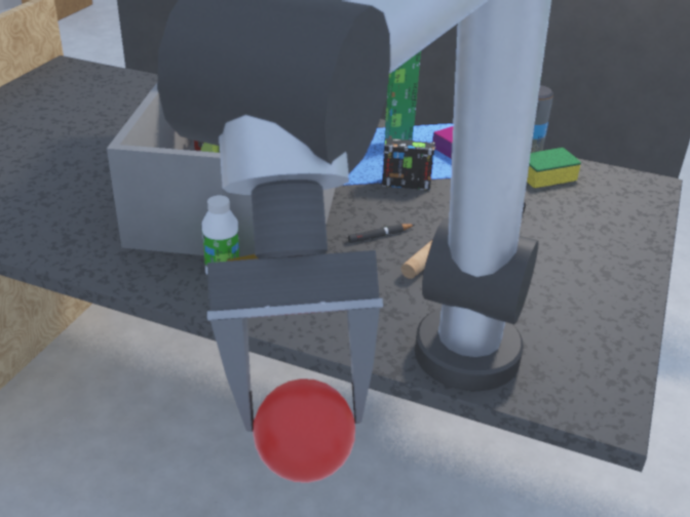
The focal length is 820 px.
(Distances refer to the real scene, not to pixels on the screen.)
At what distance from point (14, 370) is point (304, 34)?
5.800ft

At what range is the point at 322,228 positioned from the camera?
19.83 inches

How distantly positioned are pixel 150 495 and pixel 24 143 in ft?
2.529

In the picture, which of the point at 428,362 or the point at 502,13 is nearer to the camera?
the point at 502,13

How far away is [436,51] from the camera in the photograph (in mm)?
1802

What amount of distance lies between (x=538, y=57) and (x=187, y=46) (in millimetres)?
373

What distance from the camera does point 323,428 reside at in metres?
0.473

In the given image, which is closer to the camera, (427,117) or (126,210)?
(126,210)

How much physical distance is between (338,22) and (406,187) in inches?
37.75

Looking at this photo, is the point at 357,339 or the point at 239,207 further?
the point at 239,207

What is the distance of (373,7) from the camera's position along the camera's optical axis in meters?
0.484

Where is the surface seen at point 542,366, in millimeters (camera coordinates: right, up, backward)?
(255, -140, -1058)

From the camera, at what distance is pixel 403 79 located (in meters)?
1.450

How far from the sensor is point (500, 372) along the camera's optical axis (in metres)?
1.003

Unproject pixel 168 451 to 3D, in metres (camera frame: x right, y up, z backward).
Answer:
(-0.394, -0.433, -1.819)

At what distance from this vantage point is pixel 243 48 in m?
0.471

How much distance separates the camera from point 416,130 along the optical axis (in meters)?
1.602
